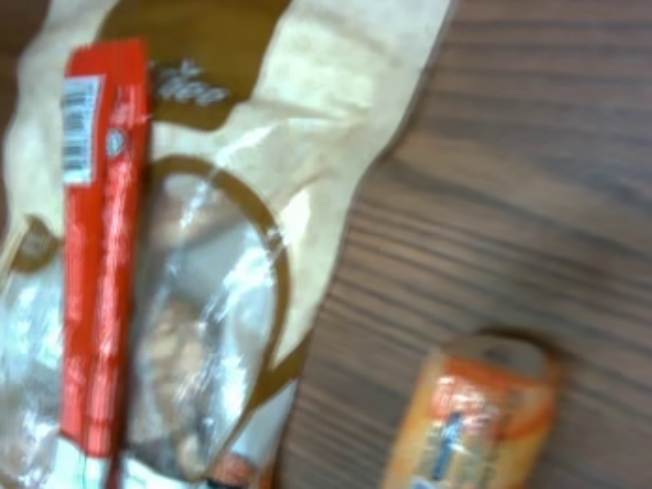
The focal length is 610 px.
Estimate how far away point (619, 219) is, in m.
0.15
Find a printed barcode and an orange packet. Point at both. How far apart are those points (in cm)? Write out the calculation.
Printed barcode: pixel (81, 87), depth ≈ 18.5 cm
Orange packet: pixel (481, 407), depth ≈ 11.8 cm
Difference in the image plane ≈ 13.1 cm
Depth difference = 18.5 - 11.8 = 6.7 cm
Straight-line distance = √(difference in the image plane² + depth difference²) = √(13.1² + 6.7²) = 14.7 cm
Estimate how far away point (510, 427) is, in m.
0.12
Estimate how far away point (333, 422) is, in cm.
18.9
